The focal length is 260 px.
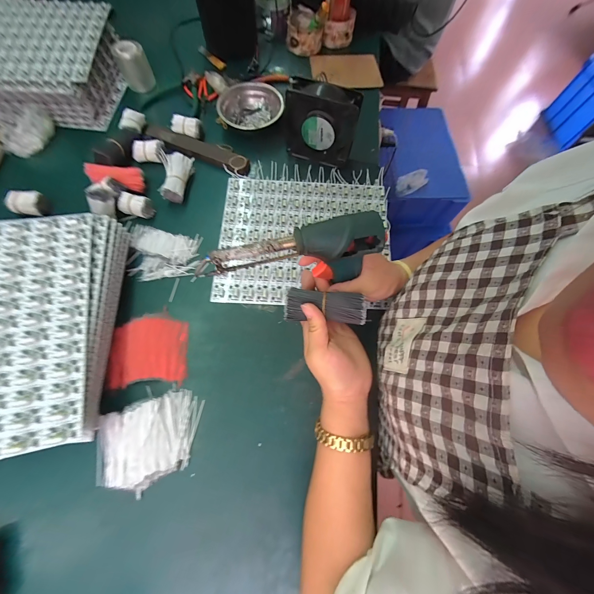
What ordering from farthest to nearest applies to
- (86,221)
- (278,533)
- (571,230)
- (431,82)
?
(431,82)
(86,221)
(278,533)
(571,230)

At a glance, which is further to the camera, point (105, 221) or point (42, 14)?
point (42, 14)

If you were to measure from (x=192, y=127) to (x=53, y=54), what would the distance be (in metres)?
0.281

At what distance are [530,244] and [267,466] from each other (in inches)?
14.37

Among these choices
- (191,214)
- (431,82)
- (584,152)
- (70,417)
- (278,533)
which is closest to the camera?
(584,152)

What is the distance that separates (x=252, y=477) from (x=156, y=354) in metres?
0.206

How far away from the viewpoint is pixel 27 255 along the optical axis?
33.6cm

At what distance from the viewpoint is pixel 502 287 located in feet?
0.693

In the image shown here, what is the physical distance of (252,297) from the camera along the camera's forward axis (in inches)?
16.08

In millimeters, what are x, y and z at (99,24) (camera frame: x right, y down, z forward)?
(-399, -551, 528)

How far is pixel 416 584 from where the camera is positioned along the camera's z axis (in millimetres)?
191

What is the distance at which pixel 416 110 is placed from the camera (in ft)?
3.385

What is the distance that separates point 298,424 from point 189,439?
5.64 inches

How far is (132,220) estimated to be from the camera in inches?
17.97

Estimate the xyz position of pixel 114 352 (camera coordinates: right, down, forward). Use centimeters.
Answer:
(-25.7, 7.8, 36.7)

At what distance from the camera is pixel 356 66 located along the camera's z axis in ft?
2.064

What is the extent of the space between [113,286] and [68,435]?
0.622 feet

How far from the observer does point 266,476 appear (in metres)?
0.330

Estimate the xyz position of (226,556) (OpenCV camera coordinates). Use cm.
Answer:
(-8.3, 30.2, 30.4)

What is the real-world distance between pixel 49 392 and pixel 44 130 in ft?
1.671

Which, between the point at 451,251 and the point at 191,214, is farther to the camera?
the point at 191,214

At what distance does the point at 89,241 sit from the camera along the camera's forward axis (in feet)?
1.166

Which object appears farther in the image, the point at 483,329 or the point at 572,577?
the point at 483,329
